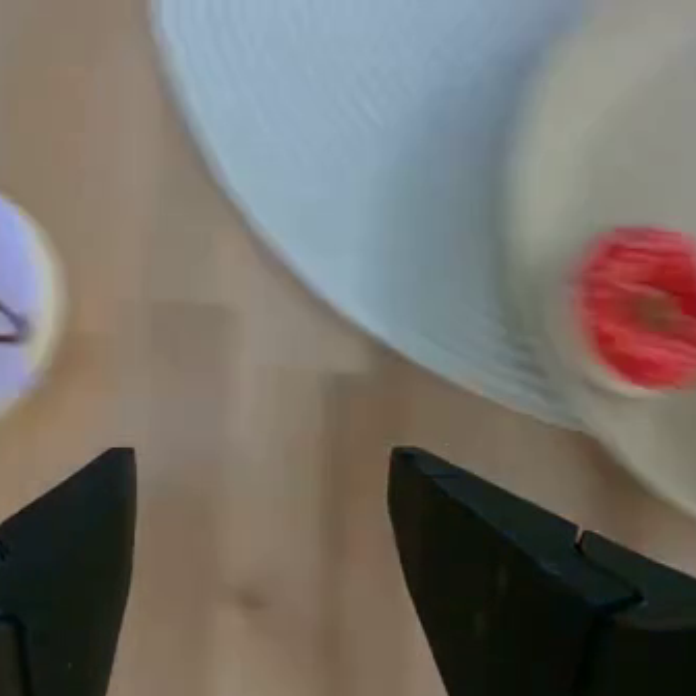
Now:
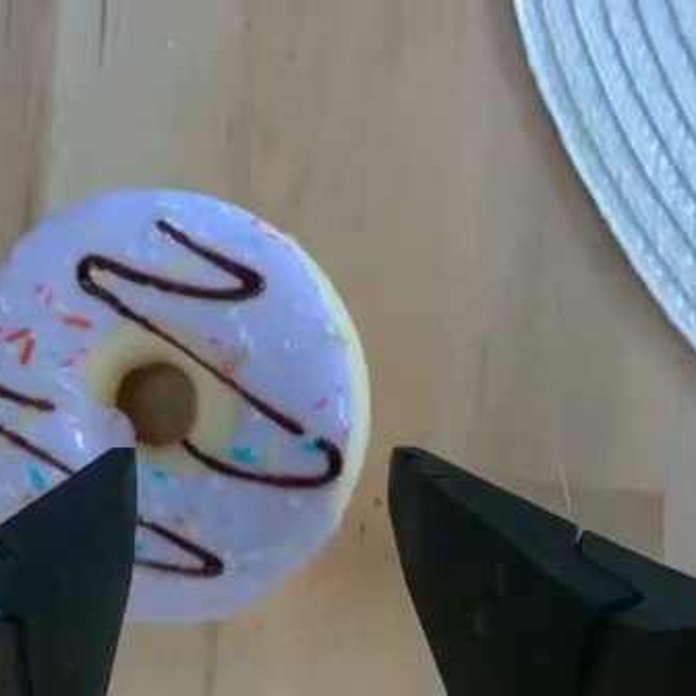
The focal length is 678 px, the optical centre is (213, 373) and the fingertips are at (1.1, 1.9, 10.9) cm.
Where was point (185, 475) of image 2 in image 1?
out of view
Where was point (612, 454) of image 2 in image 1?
[202, 289]
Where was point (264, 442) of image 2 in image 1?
out of view
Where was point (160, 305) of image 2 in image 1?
out of view
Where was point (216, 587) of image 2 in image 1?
out of view
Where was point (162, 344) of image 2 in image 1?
out of view
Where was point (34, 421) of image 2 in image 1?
out of view
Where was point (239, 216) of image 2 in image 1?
out of view
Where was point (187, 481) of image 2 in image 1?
out of view
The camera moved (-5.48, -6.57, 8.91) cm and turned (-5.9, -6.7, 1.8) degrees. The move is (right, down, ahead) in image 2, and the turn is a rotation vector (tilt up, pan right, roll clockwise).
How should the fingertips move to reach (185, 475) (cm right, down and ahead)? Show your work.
Match in image 1: out of view, so can't triangulate
Depth ≈ 12.1 cm
Right of the camera = (x - centre x) · depth / focal length = (185 - 213) · 12.1 / 678 = -0.5 cm
Down from the camera = (y - centre y) · depth / focal length = (475 - 373) · 12.1 / 678 = 1.8 cm
Offset = (right, down, depth) - fingertips = (-0.5, 1.8, 12.1) - (1.1, 1.9, 10.9) = (-1.6, -0.1, 1.2) cm
Would the fingertips close on that exact spot? maybe
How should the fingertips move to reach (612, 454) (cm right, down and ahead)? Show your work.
Match in image 1: (202, 289)
Lens distortion: small
Corrected for the turn = (202, 289) rotated by (5.9, 6.7, -1.8) degrees = (278, 215)
Shift in x = 278 - 612 = -334 px
Pixels from centre = 278 - 213 = 65 px
Depth = (focal length · move right - pixels from centre · move ahead) / shift = (678 · (-5.48) - 65 · 8.91) / (-334) = (-3715.44 - 579.15) / (-334) = -4294.59 / (-334) = 12.9 cm
Right of the camera = (x - centre x) · depth / focal length = (612 - 213) · 12.9 / 678 = 7.6 cm
Down from the camera = (y - centre y) · depth / focal length = (454 - 373) · 12.9 / 678 = 1.5 cm
Offset = (right, down, depth) - fingertips = (7.6, 1.5, 12.9) - (1.1, 1.9, 10.9) = (6.5, -0.4, 2.0) cm
Would the fingertips close on that exact spot? no
